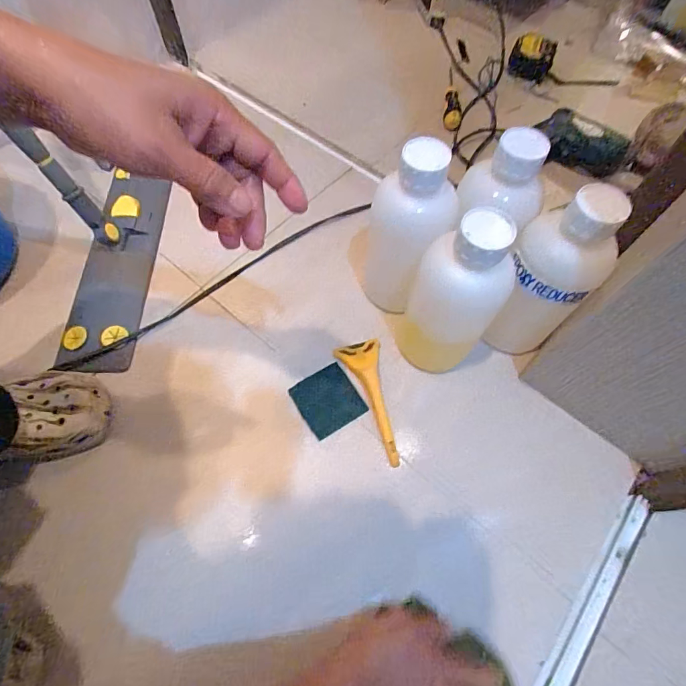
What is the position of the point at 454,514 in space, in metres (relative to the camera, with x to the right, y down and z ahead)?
(0.125, 0.192, 0.449)

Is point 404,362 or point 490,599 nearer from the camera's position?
point 490,599

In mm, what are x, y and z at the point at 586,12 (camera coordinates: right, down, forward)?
(550, -746, 908)

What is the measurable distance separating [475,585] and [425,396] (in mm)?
209

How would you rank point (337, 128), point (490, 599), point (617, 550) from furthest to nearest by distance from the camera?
point (337, 128)
point (617, 550)
point (490, 599)

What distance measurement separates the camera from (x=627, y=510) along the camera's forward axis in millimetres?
479

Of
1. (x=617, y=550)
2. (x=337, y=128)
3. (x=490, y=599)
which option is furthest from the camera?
(x=337, y=128)

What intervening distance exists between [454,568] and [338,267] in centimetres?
41.5

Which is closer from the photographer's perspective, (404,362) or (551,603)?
(551,603)

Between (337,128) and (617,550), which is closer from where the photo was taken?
(617,550)

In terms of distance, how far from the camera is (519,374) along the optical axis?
0.528 meters

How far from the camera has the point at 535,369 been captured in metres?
0.525

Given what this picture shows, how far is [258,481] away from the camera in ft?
1.538

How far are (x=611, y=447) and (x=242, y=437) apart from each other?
44.7 cm

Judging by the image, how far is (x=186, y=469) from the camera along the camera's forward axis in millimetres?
472

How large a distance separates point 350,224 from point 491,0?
0.813 m

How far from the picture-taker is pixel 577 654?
0.420m

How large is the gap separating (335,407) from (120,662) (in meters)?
0.319

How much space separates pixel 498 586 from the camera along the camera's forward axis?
41.9 centimetres

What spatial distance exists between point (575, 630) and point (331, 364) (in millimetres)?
389

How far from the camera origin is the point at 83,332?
1.753 ft

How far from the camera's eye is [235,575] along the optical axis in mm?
428

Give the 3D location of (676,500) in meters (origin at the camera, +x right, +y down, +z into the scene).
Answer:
(0.384, 0.181, 0.462)
